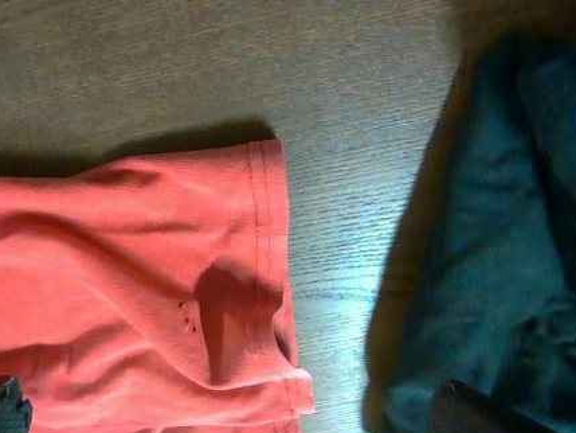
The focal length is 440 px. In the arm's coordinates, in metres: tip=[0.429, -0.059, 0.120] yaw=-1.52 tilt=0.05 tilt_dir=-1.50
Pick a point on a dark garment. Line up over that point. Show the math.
Dark garment: pixel (533, 323)
Spot straight below the gripper: (216, 212)
Gap right in the picture ≈ 0.154 m
Gap up in the picture ≈ -0.052 m
Picture right, in the arm's axes = (cos(yaw), sin(yaw)) = (cos(-1.52), sin(-1.52)) = (0.051, -0.999)
Picture up, in the arm's axes = (-sin(yaw), cos(yaw)) = (0.999, 0.051)
Move = gap right · picture right + gap up · picture up = 0.154 · (0.051, -0.999) + (-0.052) · (0.999, 0.051) = (-0.044, -0.156) m
New position = tip + move = (0.429, -0.059) + (-0.044, -0.156) = (0.385, -0.215) m
Distance to move = √((-0.044)² + (-0.156)²) = 0.162 m
Lined up already (within 0.02 m)? 0.162 ≥ 0.02, so no
